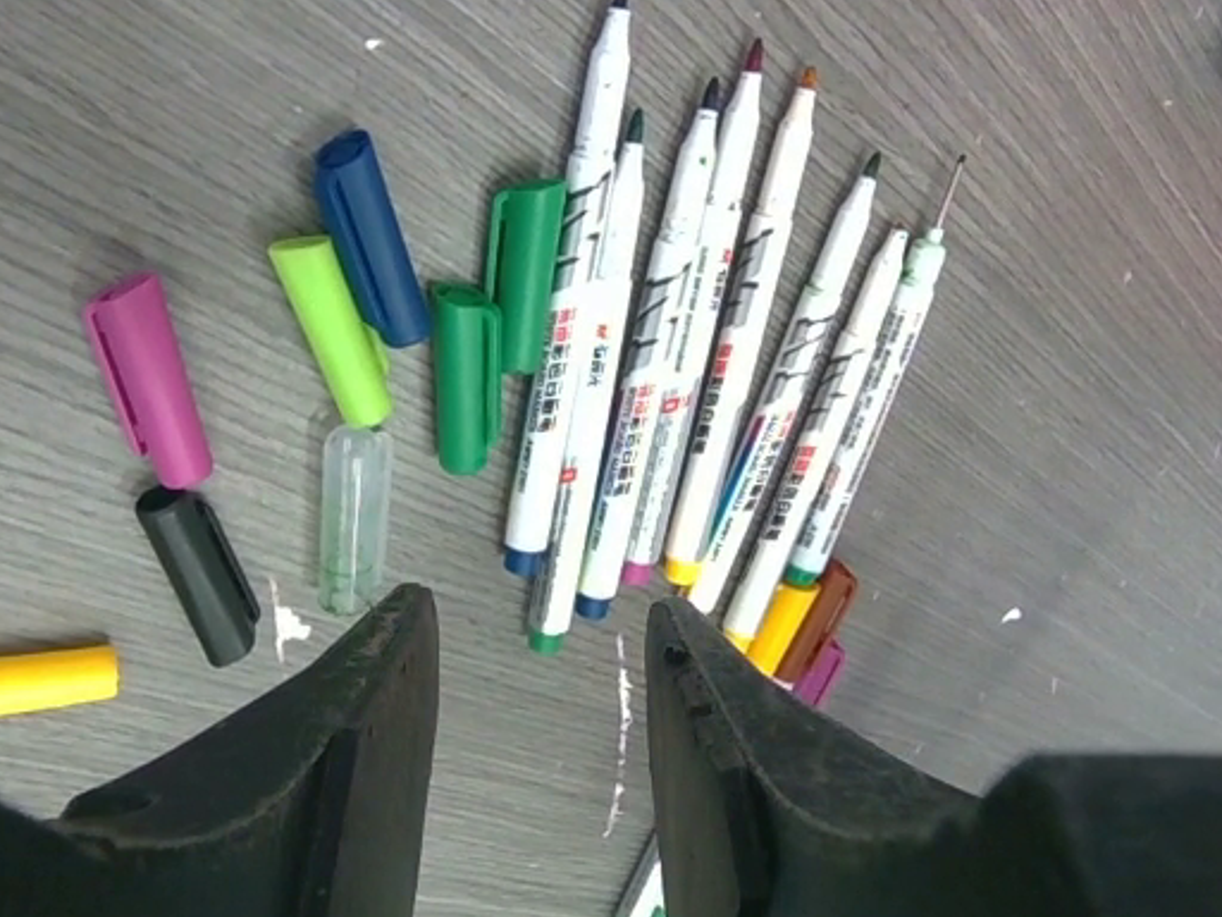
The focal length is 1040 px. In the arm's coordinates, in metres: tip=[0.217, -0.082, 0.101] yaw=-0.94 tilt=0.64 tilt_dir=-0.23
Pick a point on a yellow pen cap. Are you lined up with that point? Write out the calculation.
Yellow pen cap: at (15, 684)
Going straight down, the gripper lands at: (348, 413)
Gap right in the image ≈ -0.071 m
Gap up in the image ≈ -0.045 m
Image right, in the arm's axes = (cos(yaw), sin(yaw)) = (cos(-0.94), sin(-0.94)) = (0.590, -0.808)
Image up, in the arm's axes = (-sin(yaw), cos(yaw)) = (0.808, 0.590)
Move = gap right × image right + gap up × image up = -0.071 × (0.590, -0.808) + (-0.045) × (0.808, 0.590) = (-0.078, 0.031) m
Goal = tip + move = (0.217, -0.082) + (-0.078, 0.031) = (0.139, -0.051) m
Length of the move = √((-0.078)² + 0.031²) = 0.084 m
Lined up (within 0.02 m)? 0.084 ≥ 0.02, so no
